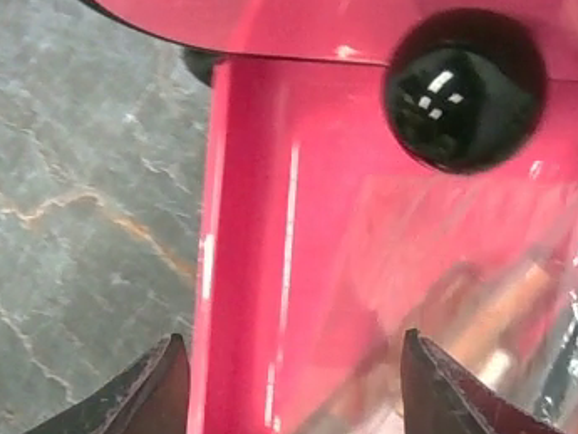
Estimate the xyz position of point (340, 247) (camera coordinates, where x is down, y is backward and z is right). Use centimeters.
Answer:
(1.0, -23.7, 1.7)

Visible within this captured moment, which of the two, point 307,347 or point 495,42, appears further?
point 307,347

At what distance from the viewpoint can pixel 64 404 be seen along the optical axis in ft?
1.138

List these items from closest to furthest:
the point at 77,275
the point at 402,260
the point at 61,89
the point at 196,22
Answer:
the point at 196,22
the point at 402,260
the point at 77,275
the point at 61,89

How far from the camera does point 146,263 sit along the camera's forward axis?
342mm

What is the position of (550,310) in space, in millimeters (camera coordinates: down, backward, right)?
(27, -202, 74)

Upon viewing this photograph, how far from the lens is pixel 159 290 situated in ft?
1.102

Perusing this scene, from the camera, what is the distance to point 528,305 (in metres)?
0.204

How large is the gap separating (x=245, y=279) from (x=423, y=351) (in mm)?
116

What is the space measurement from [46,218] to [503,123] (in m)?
0.290

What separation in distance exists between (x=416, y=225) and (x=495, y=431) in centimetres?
13.7

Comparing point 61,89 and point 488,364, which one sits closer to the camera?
point 488,364

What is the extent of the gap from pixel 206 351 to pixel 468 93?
13.3cm

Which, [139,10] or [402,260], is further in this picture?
[402,260]

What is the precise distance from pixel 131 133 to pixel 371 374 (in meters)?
0.189

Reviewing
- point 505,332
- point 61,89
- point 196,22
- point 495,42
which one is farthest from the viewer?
point 61,89

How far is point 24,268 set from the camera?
1.216 feet

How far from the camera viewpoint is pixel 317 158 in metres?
0.238

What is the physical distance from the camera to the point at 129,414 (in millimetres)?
98

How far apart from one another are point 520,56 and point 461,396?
0.062 m

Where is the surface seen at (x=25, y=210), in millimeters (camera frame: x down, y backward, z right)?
(-3, -376, -135)

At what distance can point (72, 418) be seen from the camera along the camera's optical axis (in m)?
0.099

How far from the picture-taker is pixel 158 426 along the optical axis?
0.369ft
